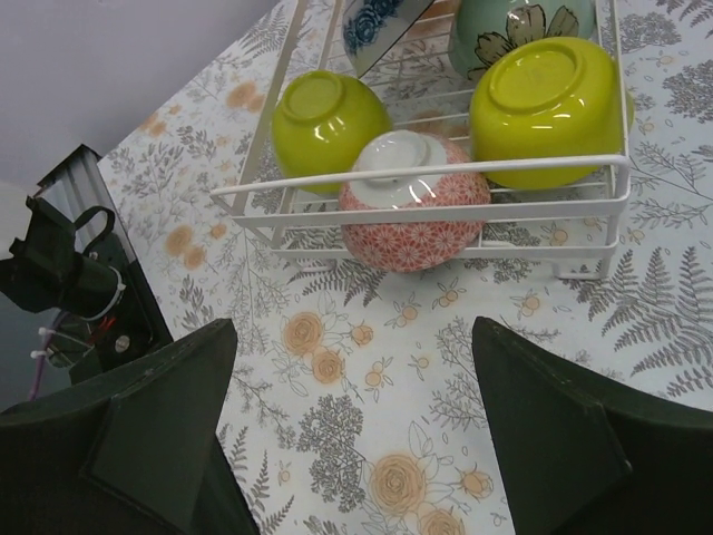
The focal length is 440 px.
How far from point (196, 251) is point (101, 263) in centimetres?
10.7

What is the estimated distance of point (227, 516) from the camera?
343 mm

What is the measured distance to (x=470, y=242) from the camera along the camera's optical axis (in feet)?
0.994

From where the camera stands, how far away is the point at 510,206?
24.4 cm

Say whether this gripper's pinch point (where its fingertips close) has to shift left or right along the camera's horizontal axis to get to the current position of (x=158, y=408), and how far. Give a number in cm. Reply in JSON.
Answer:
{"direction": "left", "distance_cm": 4.1}

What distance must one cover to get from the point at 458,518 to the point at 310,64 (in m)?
0.518

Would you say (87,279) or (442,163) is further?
(87,279)

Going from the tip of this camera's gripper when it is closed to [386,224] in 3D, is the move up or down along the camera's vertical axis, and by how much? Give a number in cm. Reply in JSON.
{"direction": "up", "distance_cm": 5.1}

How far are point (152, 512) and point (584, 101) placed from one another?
29.7 cm

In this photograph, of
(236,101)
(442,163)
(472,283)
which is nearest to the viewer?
(442,163)

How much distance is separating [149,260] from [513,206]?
42.2 cm

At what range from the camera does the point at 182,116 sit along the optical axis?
612 mm

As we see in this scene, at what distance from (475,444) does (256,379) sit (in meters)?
0.192

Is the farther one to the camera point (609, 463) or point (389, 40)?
point (389, 40)

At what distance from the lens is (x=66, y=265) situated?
41.3 cm

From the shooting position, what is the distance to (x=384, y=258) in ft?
0.994

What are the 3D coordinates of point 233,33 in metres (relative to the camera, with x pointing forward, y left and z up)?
(0.680, 0.194, 0.374)

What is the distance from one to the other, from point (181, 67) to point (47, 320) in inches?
16.36

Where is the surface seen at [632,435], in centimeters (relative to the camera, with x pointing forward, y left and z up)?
(6.2, -4.0, -2.3)

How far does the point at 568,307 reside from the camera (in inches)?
12.38

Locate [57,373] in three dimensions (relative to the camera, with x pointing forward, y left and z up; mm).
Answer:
(489, 339, -115)

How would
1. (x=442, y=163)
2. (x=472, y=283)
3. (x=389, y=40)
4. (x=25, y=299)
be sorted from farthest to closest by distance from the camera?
1. (x=25, y=299)
2. (x=472, y=283)
3. (x=389, y=40)
4. (x=442, y=163)

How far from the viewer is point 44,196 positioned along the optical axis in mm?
667

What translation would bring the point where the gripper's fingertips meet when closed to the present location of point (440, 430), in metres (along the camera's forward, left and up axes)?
(0.163, -0.061, -0.094)

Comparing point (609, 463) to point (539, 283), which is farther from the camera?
point (539, 283)

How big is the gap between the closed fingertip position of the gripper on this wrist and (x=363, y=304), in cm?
22.9

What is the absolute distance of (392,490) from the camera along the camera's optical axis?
1.008 ft
